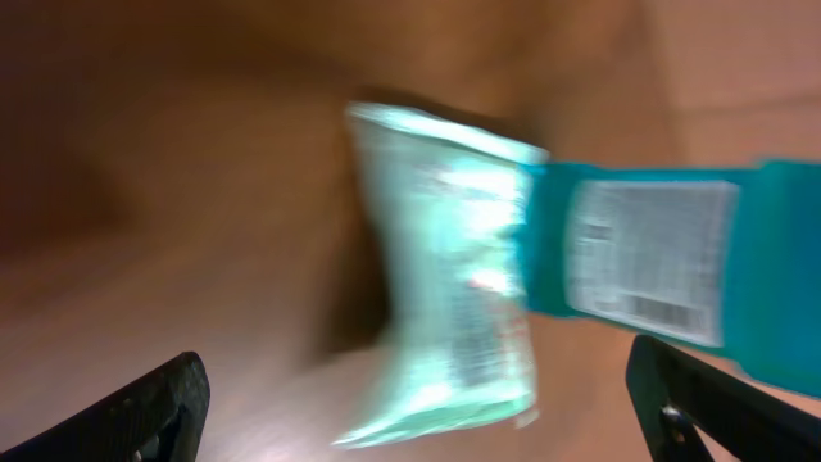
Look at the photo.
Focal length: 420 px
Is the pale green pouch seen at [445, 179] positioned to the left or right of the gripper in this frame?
Right.
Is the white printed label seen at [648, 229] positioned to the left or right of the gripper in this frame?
Right.
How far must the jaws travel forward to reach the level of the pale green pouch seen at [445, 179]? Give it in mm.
97 millimetres.
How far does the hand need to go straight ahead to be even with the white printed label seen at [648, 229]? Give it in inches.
2.9 inches.
